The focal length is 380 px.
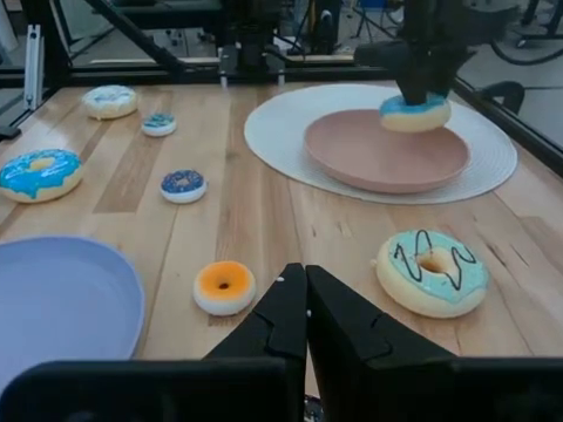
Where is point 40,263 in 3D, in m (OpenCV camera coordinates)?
(-0.204, 0.044, 0.313)

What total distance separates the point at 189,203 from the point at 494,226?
12.21 inches

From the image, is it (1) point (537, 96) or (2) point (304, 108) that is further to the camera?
(1) point (537, 96)

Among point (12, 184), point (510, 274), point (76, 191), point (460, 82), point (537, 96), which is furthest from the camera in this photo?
point (537, 96)

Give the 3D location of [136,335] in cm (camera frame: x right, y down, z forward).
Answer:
(-9.4, 8.1, 24.3)

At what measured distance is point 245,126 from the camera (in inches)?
21.97

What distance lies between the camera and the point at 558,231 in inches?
14.86

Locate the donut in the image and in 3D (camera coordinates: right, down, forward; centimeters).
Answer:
(415, 113), at (15.2, -11.1, 43.8)

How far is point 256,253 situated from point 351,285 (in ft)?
0.289

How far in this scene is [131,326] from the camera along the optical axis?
0.255 meters

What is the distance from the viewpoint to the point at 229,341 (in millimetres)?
64

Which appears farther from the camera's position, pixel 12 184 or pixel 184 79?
pixel 184 79

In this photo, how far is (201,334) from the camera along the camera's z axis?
276 millimetres

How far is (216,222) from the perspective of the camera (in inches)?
15.00

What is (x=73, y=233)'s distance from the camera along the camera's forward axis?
1.192 feet

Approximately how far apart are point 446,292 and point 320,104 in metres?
0.421

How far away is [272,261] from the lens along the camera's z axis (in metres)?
0.338

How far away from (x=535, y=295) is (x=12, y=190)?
49.8 cm
